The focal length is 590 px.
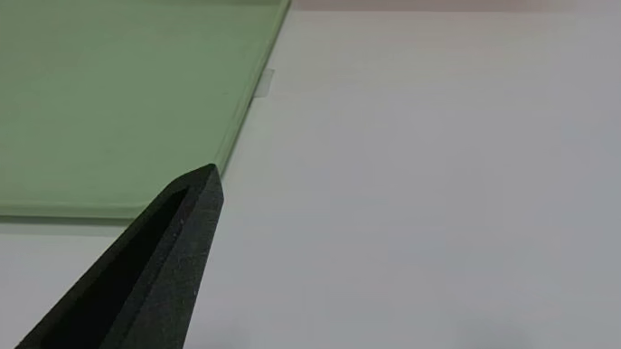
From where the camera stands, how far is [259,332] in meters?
0.22

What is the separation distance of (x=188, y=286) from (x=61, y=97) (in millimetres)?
287

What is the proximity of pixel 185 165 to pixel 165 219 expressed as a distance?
19.8 cm

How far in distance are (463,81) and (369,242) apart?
14.0 cm

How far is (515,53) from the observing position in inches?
14.18

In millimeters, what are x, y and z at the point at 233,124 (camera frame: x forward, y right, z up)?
(317, -39, 26)

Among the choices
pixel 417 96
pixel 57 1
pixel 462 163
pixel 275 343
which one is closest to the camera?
pixel 275 343

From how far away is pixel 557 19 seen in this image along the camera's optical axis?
0.39 metres

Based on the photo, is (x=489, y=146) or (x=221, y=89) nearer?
(x=489, y=146)

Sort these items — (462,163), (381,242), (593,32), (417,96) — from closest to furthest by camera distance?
(381,242), (462,163), (417,96), (593,32)

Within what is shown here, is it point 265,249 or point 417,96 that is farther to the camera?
point 417,96

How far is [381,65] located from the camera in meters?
0.36

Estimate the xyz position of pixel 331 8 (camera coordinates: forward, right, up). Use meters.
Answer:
(0.428, 0.016, 0.118)

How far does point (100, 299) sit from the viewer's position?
8.9 centimetres

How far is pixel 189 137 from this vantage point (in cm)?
31.8

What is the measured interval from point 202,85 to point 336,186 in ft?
0.39

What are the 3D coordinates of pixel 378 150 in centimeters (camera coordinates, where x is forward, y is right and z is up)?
(29.9, 3.5, 1.2)

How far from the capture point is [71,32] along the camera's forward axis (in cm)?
42.2

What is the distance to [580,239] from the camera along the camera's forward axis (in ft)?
0.78

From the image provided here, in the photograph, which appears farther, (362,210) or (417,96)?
(417,96)

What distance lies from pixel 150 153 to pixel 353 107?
0.11 m

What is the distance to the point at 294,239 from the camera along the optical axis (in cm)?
25.7

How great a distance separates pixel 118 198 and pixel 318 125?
4.16 inches
